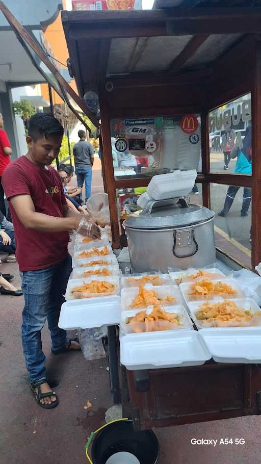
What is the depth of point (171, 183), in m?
2.164
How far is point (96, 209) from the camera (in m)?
3.266
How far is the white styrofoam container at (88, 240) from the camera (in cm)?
306.2
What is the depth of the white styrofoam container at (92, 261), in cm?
249.0
